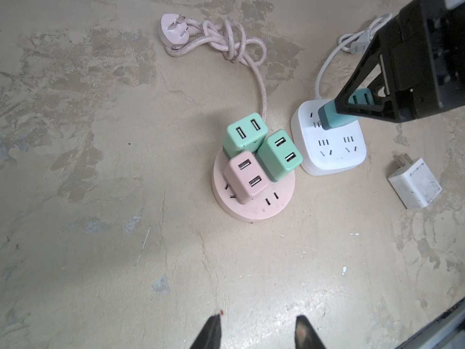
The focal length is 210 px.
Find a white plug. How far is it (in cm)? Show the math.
Pixel: (173, 29)
Edge pixels: (158, 32), (188, 28)
Apparent size = √((188 - 158)² + (32 - 28)²) = 30 px
Physical size ≈ 3.8 cm
Depth = focal length × physical size / apparent size = 210 × 3.8 / 30 = 26.6 cm
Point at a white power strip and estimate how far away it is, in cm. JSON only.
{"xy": [332, 150], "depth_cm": 28.8}
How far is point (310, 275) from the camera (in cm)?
27.0
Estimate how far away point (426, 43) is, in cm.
12.8
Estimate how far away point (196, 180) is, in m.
0.26
